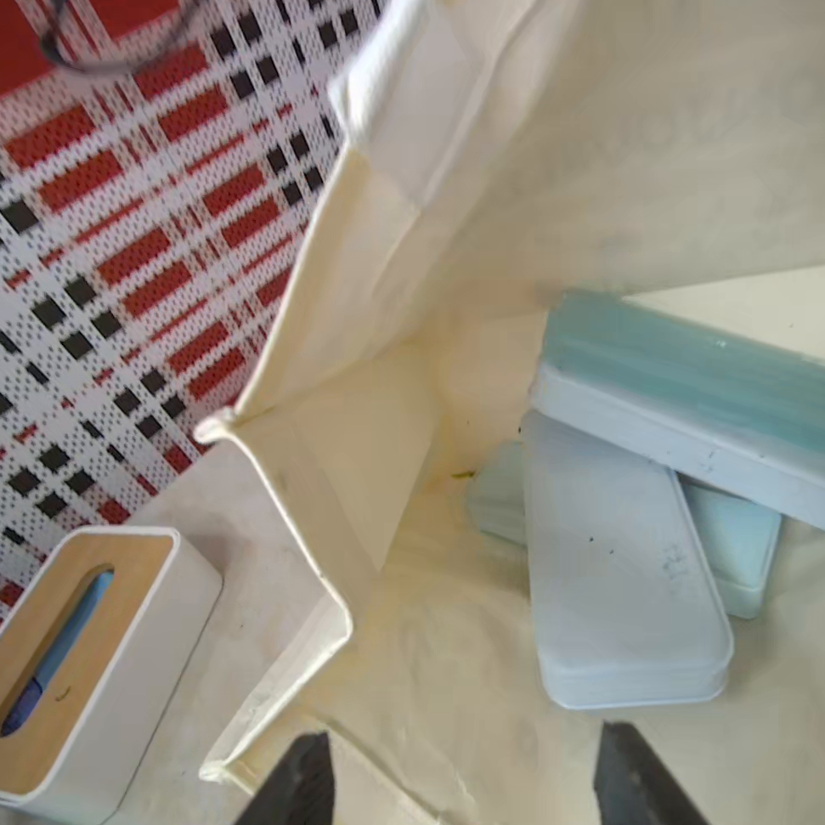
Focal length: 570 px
Where, left or right, would the white pencil case @ 616,568 be in a top-bottom flipped copy of the picture?
right
To get the wood-topped tissue box @ 62,664 out of the picture by the longest sideways route, do I slide it right or left?
right
